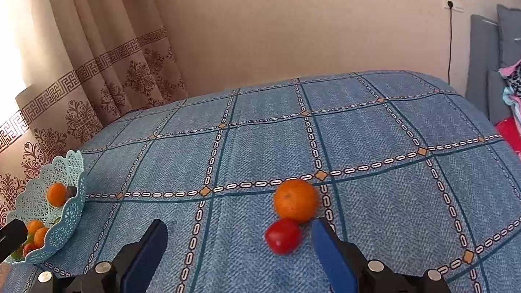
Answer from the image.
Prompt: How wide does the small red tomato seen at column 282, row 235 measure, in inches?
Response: Approximately 1.1in.

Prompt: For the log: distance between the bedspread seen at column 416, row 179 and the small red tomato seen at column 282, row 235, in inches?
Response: My estimate is 5.9in.

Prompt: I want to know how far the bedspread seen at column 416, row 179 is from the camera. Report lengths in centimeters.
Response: Depth: 17.4cm.

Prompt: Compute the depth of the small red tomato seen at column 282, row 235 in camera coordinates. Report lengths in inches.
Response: About 6.3in from the camera.

